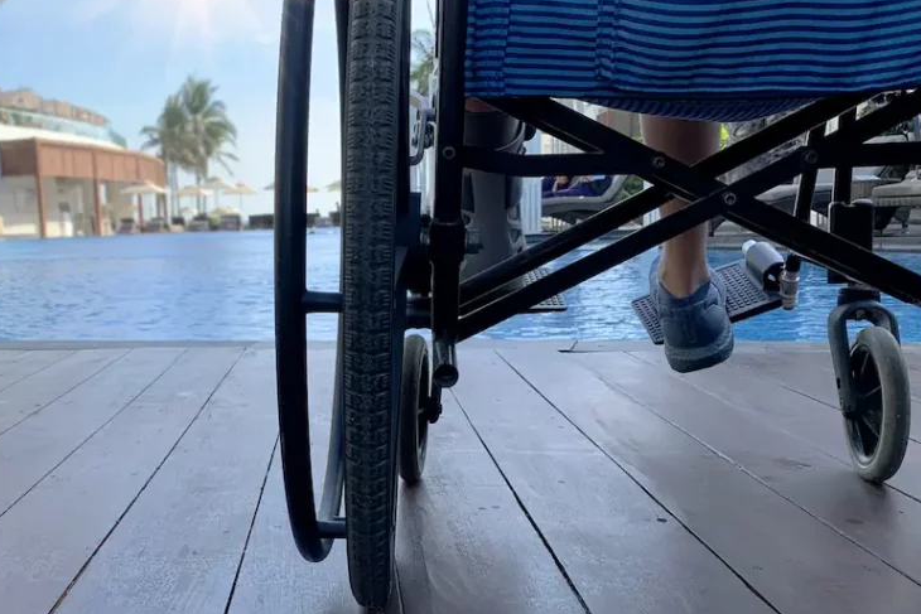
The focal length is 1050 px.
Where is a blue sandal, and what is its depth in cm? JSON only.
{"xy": [693, 324], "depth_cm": 126.9}
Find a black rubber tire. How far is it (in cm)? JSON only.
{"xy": [878, 406], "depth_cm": 139.1}
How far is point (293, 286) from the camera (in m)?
0.894
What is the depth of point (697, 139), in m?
1.208
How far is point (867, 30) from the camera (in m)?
0.935
